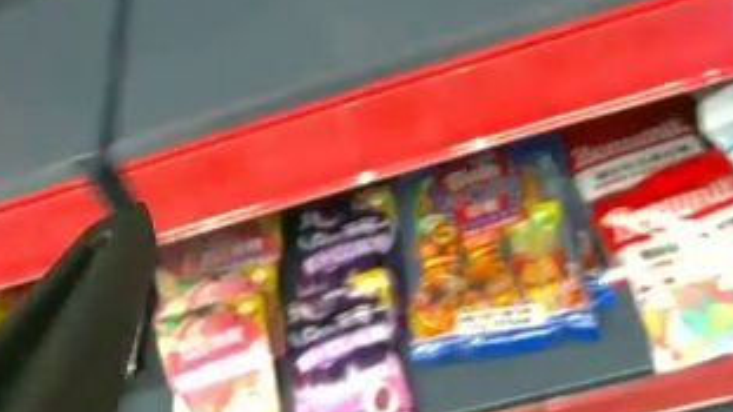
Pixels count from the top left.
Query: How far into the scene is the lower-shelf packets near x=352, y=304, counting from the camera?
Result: ~72.8 cm.
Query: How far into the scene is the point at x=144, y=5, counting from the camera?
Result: ~40.5 cm.
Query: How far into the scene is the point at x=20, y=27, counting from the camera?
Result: ~43.7 cm.
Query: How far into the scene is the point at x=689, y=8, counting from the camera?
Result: ~29.2 cm.
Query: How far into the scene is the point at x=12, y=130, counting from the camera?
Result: ~38.2 cm.
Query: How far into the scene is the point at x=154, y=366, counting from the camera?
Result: ~77.6 cm.
